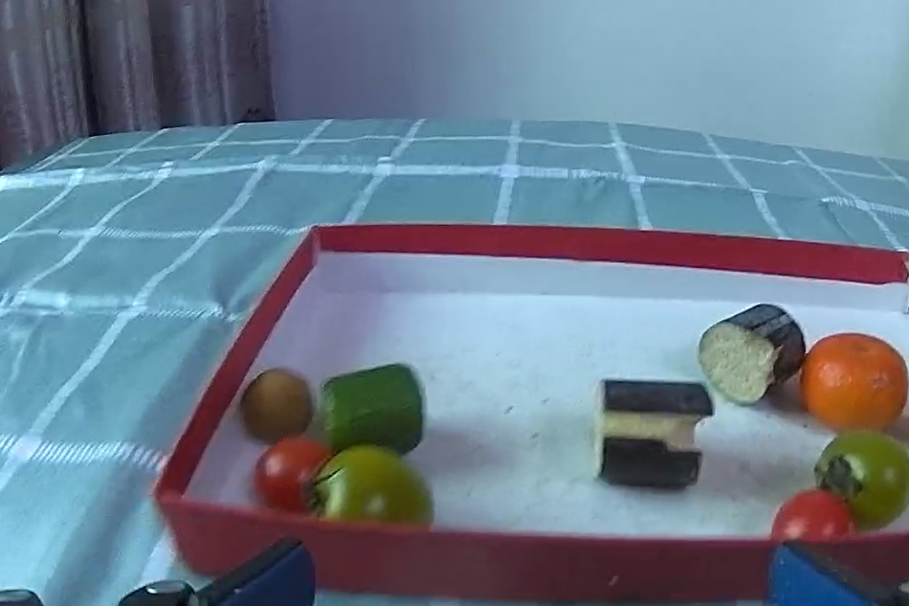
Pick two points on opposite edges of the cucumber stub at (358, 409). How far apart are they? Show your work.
Physical span ≈ 3.4 cm
Edge pixels: (319, 409), (423, 409)
Apparent span = 423 - 319 = 104 px
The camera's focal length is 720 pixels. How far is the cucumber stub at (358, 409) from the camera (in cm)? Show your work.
Distance from the camera = focal length × physical span / apparent span = 720 × 3.4 / 104 = 23.5 cm
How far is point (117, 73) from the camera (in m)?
0.848
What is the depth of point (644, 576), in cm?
18.6
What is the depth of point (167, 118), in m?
1.066
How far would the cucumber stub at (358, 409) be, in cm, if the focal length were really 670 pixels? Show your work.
Distance from the camera = focal length × physical span / apparent span = 670 × 3.4 / 104 = 21.9 cm
